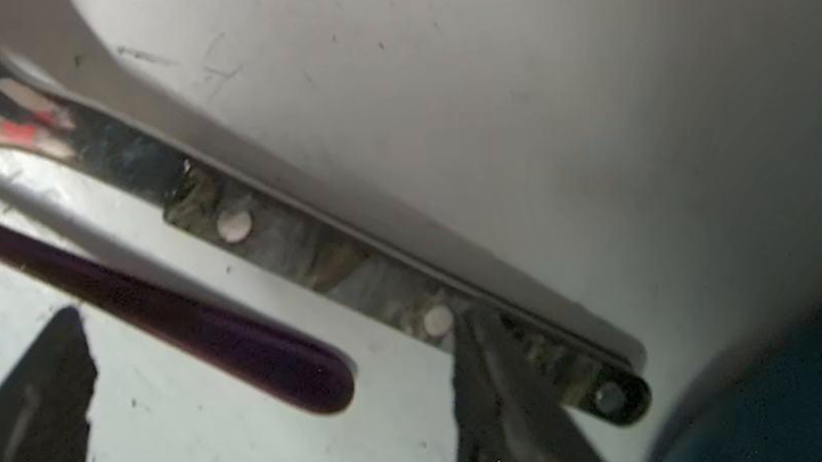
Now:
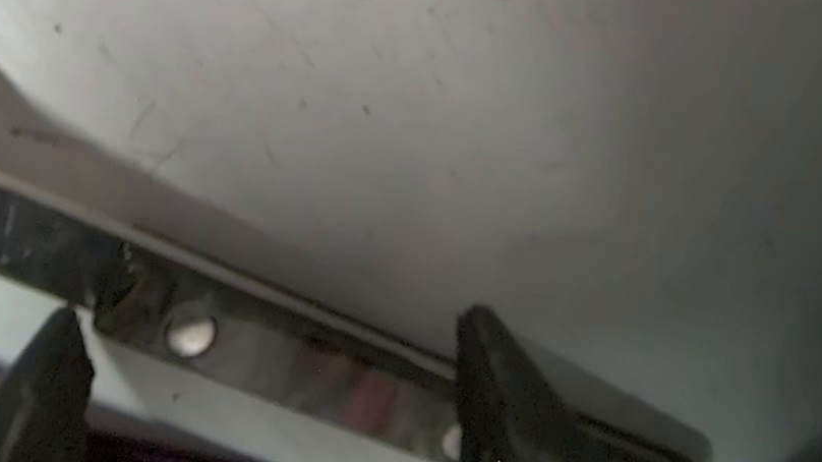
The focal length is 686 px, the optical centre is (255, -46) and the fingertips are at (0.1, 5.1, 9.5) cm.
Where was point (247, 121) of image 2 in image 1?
[291, 50]
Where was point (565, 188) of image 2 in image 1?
[537, 115]
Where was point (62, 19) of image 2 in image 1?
out of view
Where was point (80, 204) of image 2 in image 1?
[156, 125]
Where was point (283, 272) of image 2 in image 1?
[311, 174]
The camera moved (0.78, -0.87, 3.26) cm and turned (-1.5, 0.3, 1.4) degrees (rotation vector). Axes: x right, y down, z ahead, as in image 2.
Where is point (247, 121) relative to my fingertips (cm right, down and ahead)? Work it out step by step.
Same point in image 1: (291, 50)
Lens distortion: small
With the camera's turn undone = (291, 50) rotated by (1.5, -0.3, -1.4) degrees = (289, 31)
Parallax in y = 31 − 121 = -90 px
Pixels from centre = 31 − (-46) = 77 px
Depth = (focal length × move down − pixels from centre × move ahead) / parallax = (686 × (-0.87) − 77 × 3.26) / (-90) = (-596.82 − 251.02) / (-90) = -847.84 / (-90) = 9.4 cm
Right of the camera ≈ -0.1 cm
Down from the camera ≈ 2.1 cm
From the fingertips = (right, down, depth) − fingertips = (-0.1, 2.1, 9.4) − (0.1, 5.1, 9.5) = (-0.2, -3.0, -0.1) cm
If I closed now, would that point be between the fingertips? no
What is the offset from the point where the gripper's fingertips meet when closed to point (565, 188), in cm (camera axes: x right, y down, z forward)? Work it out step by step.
Same point in image 1: (537, 115)
Lens distortion: small
With the camera's turn undone = (537, 115) rotated by (1.5, -0.3, -1.4) degrees = (535, 89)
Parallax in y = 89 − 188 = -99 px
Pixels from centre = 89 − (-46) = 135 px
Depth = (focal length × move down − pixels from centre × move ahead) / parallax = (686 × (-0.87) − 135 × 3.26) / (-99) = (-596.82 − 440.1) / (-99) = -1036.92 / (-99) = 10.5 cm
Right of the camera ≈ 4.8 cm
Down from the camera ≈ 3.4 cm
From the fingertips = (right, down, depth) − fingertips = (4.8, 3.4, 10.5) − (0.1, 5.1, 9.5) = (4.7, -1.7, 1.0) cm
If I closed now, would that point be between the fingertips? no
